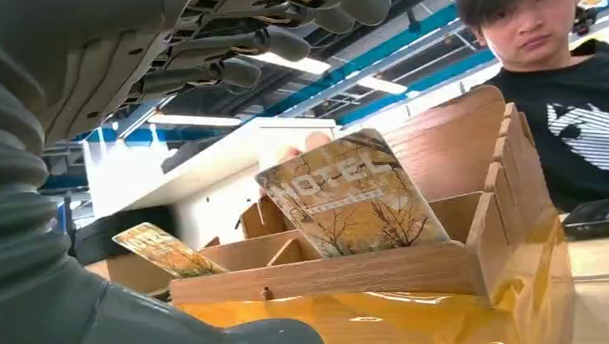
How far from the camera would you say the spot at [289, 297] is?
180 mm
Relative to the camera, is the spot at [442, 260] farther off than the spot at [291, 282]? Write 1 for yes and 0 for no.
0
What's the z-distance of the spot at [409, 276] from the camera?
137 mm
So how far is the spot at [291, 282] from the spot at [475, 299]?
87 mm
distance camera the spot at [475, 299]
123 mm
What's the distance to the spot at [436, 285] from the camera position?
131 mm
